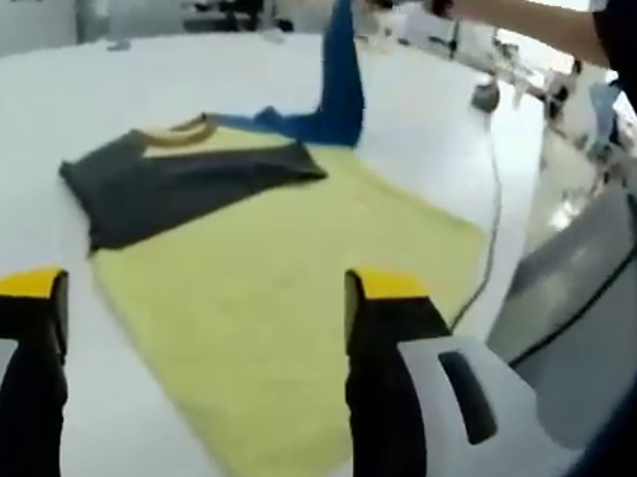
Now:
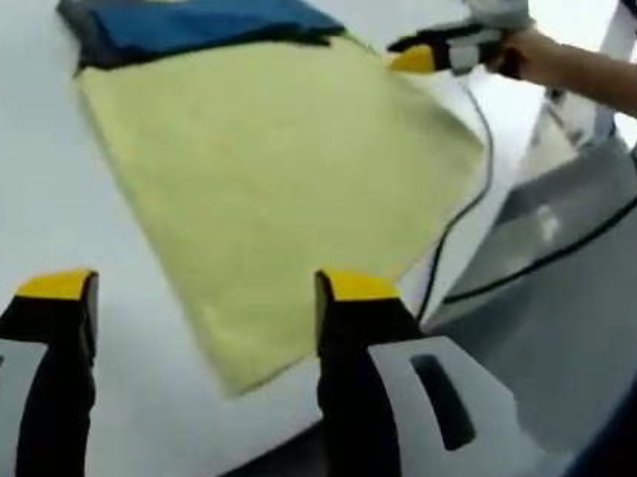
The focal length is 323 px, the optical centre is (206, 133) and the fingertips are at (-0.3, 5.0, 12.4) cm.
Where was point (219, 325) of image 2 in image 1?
[248, 467]
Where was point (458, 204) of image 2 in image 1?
[461, 301]
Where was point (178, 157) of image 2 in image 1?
[196, 336]
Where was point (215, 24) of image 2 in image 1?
[211, 184]
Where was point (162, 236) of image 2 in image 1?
[190, 407]
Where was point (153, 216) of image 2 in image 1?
[180, 393]
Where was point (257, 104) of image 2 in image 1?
[260, 266]
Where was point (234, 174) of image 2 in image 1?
[248, 342]
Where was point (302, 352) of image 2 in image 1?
[327, 469]
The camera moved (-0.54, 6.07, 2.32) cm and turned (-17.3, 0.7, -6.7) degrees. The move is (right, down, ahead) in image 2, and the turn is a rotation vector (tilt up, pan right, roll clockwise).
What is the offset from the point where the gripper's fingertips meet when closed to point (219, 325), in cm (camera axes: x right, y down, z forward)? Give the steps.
Match in image 1: (248, 467)
Lens distortion: too large to triangulate
Depth by eye ≈ 13.7 cm
Right of the camera ≈ 0.6 cm
Down from the camera ≈ 9.4 cm
Offset = (right, down, depth) - fingertips = (0.6, 9.4, 13.7) - (-0.3, 5.0, 12.4) = (0.9, 4.4, 1.3) cm
Between the fingers? no
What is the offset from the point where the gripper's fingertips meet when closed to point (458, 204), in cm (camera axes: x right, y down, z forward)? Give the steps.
Match in image 1: (461, 301)
Lens distortion: too large to triangulate
Depth by eye ≈ 21.8 cm
Right of the camera ≈ 22.5 cm
Down from the camera ≈ 6.4 cm
Offset = (right, down, depth) - fingertips = (22.5, 6.4, 21.8) - (-0.3, 5.0, 12.4) = (22.8, 1.4, 9.4) cm
Between the fingers? no
